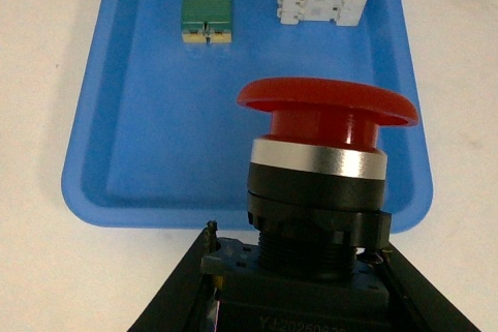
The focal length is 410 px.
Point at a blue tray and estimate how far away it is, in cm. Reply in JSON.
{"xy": [160, 148], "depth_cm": 32.6}
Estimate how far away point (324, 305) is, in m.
0.073
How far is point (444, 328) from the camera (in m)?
0.068
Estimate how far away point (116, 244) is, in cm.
29.4
